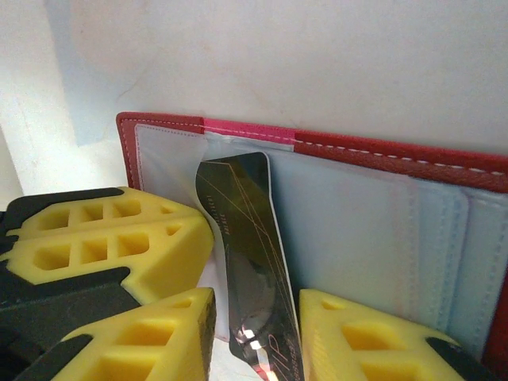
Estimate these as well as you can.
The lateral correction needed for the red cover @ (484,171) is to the right.
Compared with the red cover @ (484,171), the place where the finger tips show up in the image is lower.
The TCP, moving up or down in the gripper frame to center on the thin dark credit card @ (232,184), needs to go 1.2 inches up.
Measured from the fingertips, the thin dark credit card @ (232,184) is 1.4 inches away.
